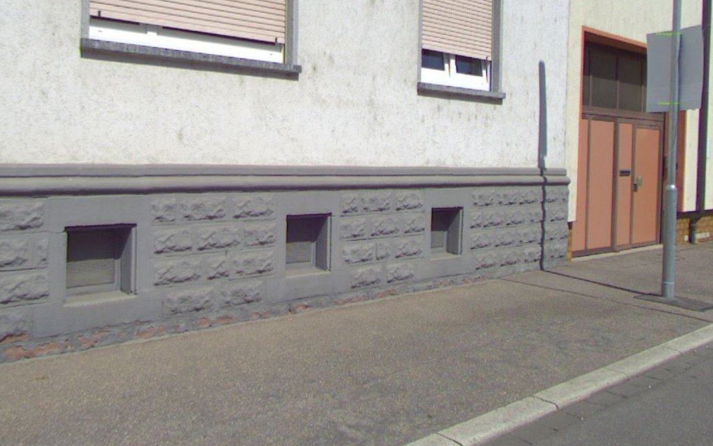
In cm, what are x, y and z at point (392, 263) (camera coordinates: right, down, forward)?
(33, 38, 720)

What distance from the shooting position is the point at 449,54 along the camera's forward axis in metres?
8.11

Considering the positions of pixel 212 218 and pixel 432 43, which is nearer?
pixel 212 218

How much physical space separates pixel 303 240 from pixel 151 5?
2.50 metres

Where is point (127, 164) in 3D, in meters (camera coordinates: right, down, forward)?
(-1.70, -0.41, 5.00)

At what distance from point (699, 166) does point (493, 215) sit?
630cm

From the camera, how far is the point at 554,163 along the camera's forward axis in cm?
954

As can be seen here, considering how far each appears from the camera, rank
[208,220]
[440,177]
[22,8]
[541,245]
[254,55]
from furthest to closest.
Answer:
[541,245]
[440,177]
[254,55]
[208,220]
[22,8]

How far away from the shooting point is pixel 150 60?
5.13 m

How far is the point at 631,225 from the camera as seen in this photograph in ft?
39.5

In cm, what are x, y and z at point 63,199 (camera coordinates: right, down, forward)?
(-202, -14, 460)

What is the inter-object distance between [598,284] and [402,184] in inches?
106

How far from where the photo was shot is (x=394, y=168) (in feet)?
23.7

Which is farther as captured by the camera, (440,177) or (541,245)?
(541,245)

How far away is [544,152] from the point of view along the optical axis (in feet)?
31.0

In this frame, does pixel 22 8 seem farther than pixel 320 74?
No

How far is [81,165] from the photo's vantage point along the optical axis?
4731mm

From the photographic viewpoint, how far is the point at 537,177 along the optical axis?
913 cm

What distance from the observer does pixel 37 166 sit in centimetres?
447

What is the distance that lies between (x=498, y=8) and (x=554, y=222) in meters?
2.74

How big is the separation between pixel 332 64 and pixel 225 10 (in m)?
1.25

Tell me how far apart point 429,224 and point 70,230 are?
3.90m

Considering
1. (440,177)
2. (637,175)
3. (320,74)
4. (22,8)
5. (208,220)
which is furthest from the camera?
(637,175)
